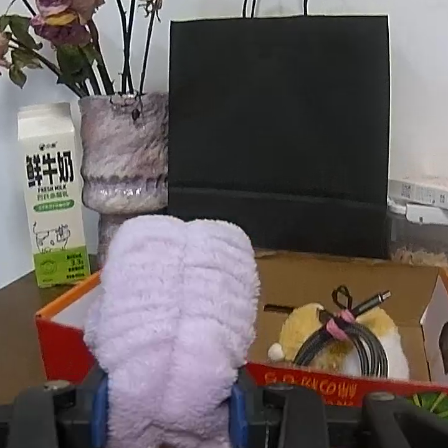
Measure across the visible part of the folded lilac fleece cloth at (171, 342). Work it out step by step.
Actual size ≈ 4.9 cm
Opposite edges: (84, 334), (249, 350)
Size in the image = sqrt((249 - 84)^2 + (350 - 334)^2) = 166 px
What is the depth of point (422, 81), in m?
0.488
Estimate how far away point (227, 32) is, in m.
0.466
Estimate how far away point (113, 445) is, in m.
0.115
